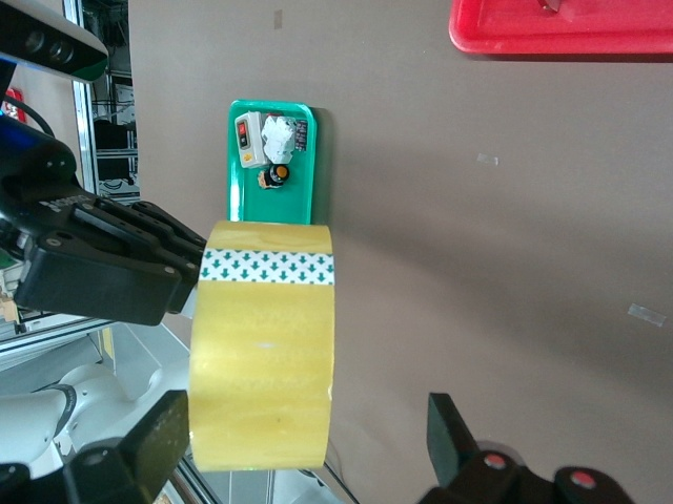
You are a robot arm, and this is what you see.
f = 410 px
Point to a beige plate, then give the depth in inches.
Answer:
I can't tell, because I don't see any beige plate.
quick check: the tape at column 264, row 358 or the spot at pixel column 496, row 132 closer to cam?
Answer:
the tape at column 264, row 358
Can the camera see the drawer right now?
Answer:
no
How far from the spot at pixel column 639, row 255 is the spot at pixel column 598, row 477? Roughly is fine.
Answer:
16 inches
